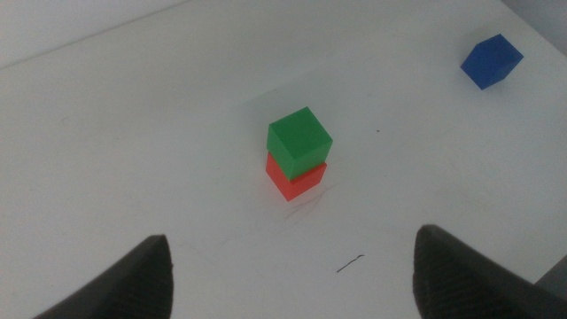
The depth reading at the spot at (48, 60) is 574 millimeters.
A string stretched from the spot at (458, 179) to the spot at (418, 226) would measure 91 millimeters.
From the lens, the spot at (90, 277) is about 436 millimeters away.
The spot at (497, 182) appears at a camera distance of 525 millimeters.
